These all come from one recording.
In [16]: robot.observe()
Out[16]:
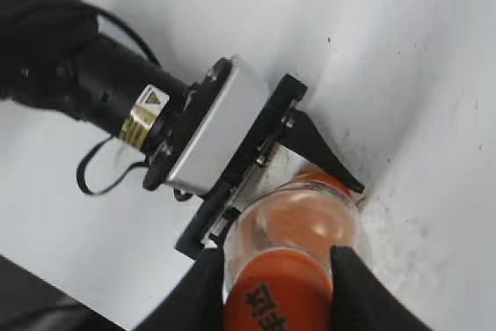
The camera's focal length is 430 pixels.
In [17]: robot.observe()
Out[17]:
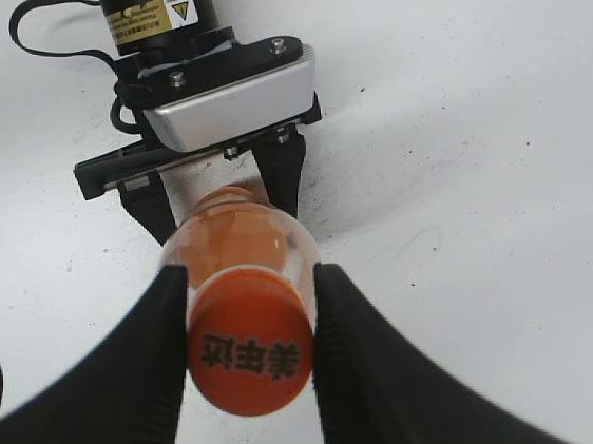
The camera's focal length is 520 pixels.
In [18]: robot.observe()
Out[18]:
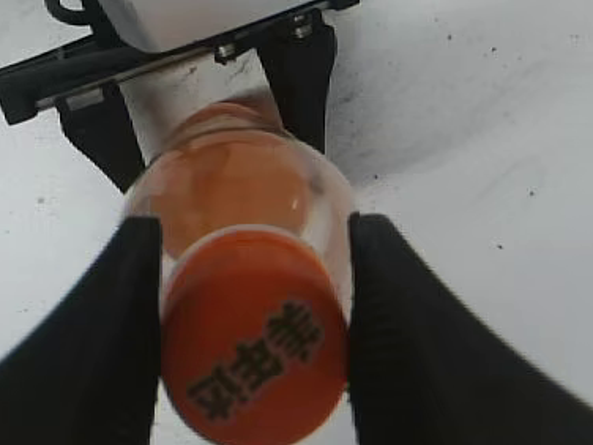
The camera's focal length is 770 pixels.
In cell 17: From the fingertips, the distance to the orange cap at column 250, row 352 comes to 1.7 cm.
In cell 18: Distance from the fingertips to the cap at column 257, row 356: 1.7 cm.
